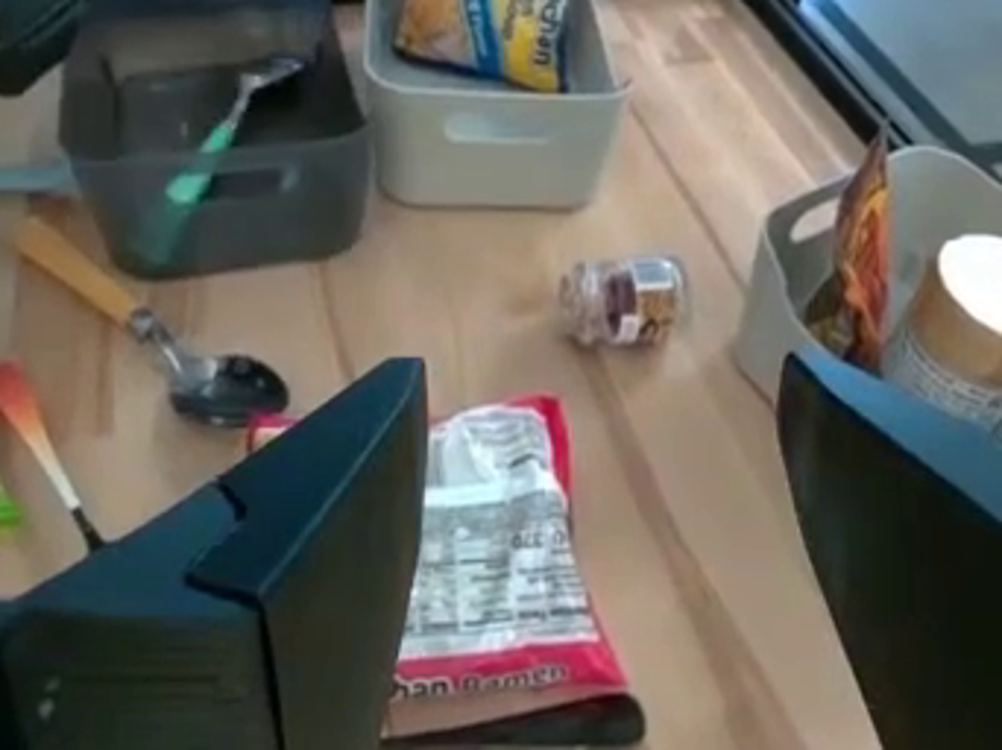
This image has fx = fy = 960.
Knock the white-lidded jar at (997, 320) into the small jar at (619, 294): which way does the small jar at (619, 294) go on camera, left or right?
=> left
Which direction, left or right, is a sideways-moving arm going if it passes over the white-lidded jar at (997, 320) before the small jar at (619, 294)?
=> left
